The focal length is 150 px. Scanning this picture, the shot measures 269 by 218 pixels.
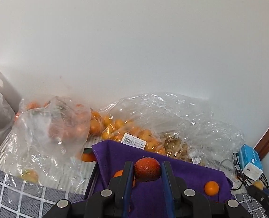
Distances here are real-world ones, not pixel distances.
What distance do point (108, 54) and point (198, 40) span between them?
0.789 ft

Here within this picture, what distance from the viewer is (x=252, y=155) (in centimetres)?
40.2

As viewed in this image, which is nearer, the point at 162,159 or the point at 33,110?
the point at 33,110

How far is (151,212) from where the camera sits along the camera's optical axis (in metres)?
0.214

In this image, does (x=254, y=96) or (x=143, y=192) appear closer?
(x=143, y=192)

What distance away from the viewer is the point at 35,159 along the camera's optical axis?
8.39 inches

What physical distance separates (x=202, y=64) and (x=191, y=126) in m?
0.182

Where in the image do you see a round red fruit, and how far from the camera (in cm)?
(147,168), 10.7 cm

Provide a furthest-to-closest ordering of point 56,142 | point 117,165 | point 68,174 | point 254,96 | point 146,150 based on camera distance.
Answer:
point 254,96, point 146,150, point 117,165, point 56,142, point 68,174

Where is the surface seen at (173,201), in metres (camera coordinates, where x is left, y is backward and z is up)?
(-0.021, -0.064, -0.050)

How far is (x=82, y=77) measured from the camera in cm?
37.7

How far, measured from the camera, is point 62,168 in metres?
0.224

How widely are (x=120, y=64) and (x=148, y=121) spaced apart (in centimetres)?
16.7

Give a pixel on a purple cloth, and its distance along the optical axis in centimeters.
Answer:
(196, 174), 31.1 centimeters

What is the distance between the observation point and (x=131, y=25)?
1.053 feet

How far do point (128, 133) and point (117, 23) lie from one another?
28.1cm

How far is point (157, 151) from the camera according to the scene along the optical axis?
13.44 inches

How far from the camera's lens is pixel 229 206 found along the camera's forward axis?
0.052m

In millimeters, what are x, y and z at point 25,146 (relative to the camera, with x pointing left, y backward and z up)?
(210, -210, -61)
